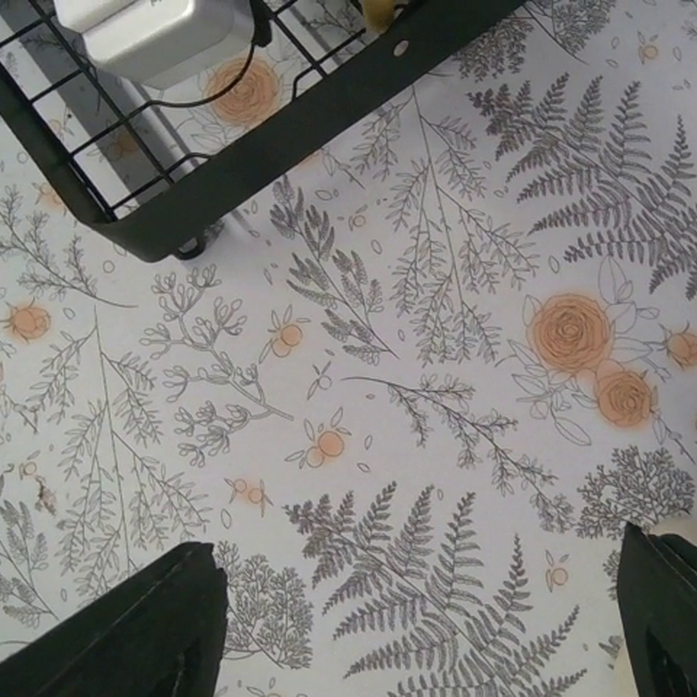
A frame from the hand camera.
the rack @ 188,185 offset left or right ... Left: 10.4 cm
tool tip to the rack @ 188,185 along axis ... 18.6 cm
gripper-frame vertical shift to the rack @ 188,185 ... Up: 2.5 cm
